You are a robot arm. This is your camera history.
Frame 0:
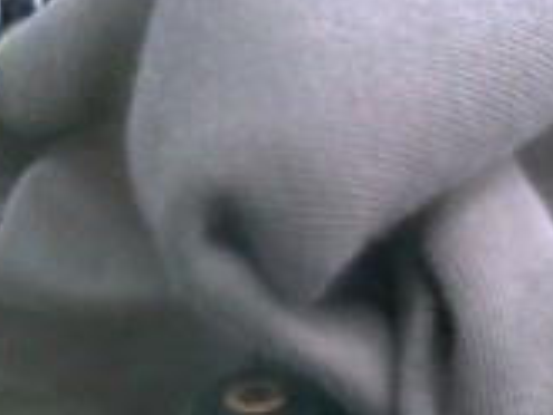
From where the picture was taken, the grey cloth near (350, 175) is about 7.0 cm away.
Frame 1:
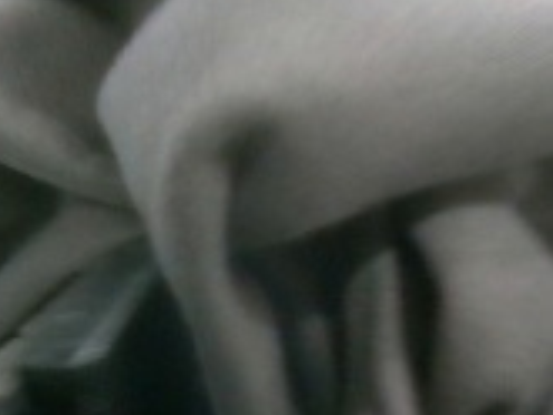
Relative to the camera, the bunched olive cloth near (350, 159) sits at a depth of 7.4 cm.
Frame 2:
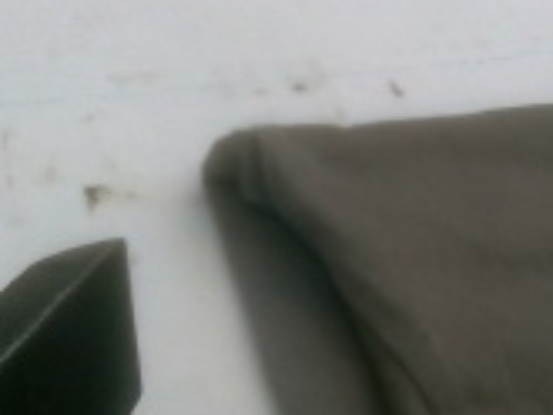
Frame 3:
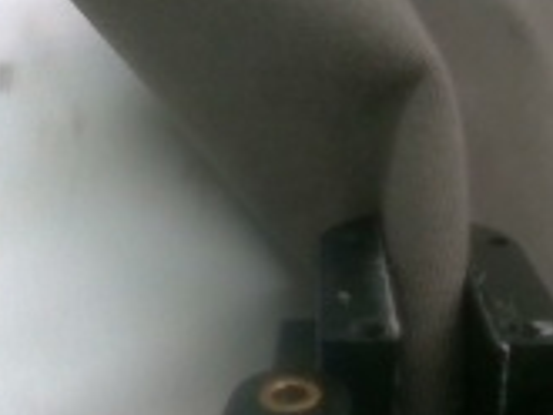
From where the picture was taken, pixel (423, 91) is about 10.2 cm away.
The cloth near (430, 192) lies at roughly 9.5 cm from the camera.
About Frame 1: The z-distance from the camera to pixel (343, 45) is 7.2 cm.
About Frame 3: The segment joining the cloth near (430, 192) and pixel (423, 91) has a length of 1.6 cm.
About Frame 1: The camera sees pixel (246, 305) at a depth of 7.8 cm.
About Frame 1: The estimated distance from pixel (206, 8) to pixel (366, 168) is 2.3 cm.
